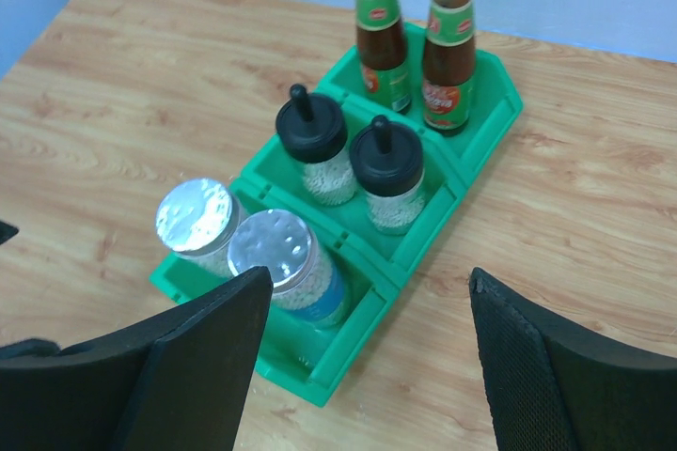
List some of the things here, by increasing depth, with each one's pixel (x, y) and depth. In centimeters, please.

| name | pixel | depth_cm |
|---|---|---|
| jar with silver lid | [197, 220] | 27.8 |
| jar with silver lid | [307, 284] | 28.6 |
| jar with silver lid | [386, 156] | 33.0 |
| jar with silver lid | [311, 129] | 35.0 |
| brown glass bottle | [448, 57] | 36.0 |
| green plastic tray | [310, 363] | 37.8 |
| brown glass bottle | [382, 45] | 38.1 |

